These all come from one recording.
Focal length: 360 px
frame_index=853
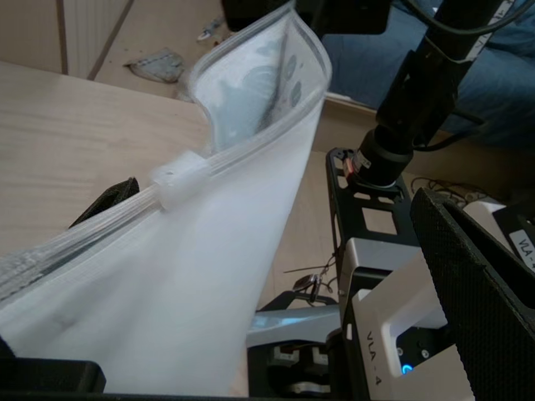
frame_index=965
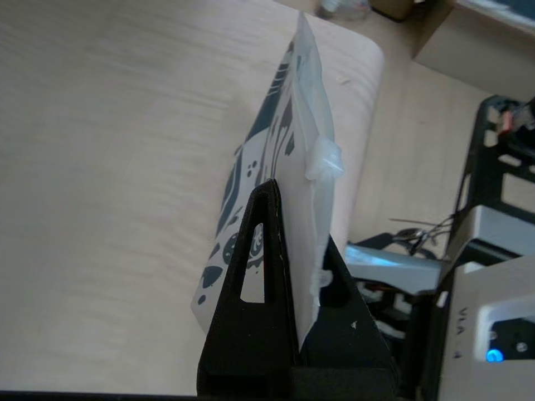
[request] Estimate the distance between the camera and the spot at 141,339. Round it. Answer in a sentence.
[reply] The estimated depth of the spot at 141,339 from the camera is 0.22m.
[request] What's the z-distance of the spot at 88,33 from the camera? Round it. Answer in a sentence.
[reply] The z-distance from the camera to the spot at 88,33 is 0.30m.
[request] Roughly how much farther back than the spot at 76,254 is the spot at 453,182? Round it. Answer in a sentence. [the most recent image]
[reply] How much farther the spot at 453,182 is than the spot at 76,254 from the camera: 1.02m.
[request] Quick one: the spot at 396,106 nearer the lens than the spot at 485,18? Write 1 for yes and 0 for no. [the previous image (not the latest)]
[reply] 0
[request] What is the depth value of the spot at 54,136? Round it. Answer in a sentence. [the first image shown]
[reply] The distance between the lens and the spot at 54,136 is 0.30m.
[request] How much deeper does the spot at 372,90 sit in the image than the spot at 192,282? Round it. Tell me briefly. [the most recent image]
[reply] Depth-wise, the spot at 372,90 exceeds the spot at 192,282 by 0.10m.
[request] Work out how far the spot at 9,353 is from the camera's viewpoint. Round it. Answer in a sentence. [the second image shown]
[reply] The distance from the camera to the spot at 9,353 is 0.20m.
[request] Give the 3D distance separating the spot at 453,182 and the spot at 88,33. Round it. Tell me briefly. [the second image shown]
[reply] The spot at 453,182 and the spot at 88,33 are 1.22m apart.
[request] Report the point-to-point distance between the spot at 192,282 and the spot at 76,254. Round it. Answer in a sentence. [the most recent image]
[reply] The real-world distance between the spot at 192,282 and the spot at 76,254 is approximately 0.08m.
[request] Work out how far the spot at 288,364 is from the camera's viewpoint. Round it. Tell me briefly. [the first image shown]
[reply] Measured from the camera, the spot at 288,364 is 0.86m away.
